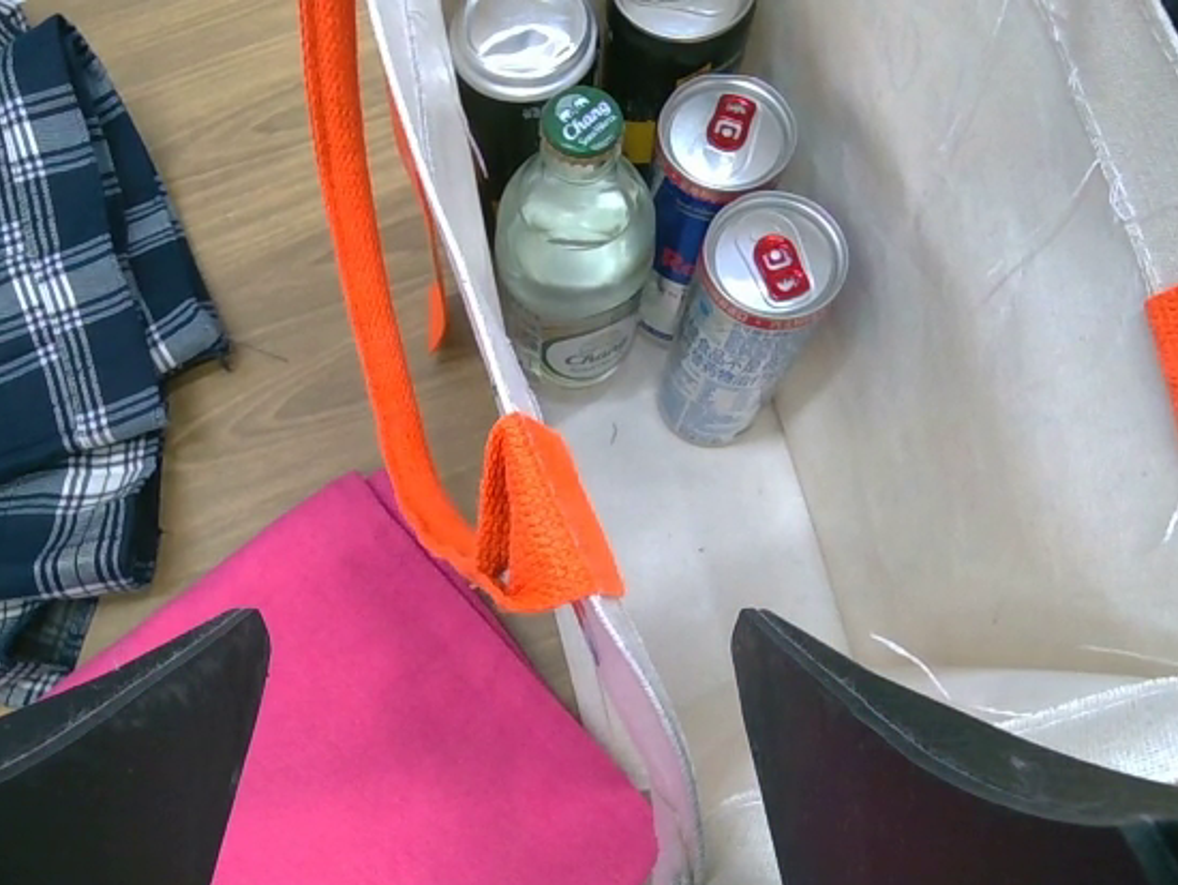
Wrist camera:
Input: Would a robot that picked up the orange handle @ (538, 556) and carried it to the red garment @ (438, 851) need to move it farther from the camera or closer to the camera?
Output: Farther.
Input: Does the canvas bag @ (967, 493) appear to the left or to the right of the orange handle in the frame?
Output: Right.
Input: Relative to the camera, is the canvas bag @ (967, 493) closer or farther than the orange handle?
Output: Farther.
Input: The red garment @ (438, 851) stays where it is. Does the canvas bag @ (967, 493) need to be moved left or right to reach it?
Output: Left.
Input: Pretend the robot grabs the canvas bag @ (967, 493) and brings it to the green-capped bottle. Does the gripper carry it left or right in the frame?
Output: Left.
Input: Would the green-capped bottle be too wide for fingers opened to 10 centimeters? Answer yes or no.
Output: No.
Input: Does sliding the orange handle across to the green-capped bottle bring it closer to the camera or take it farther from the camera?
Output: Farther.
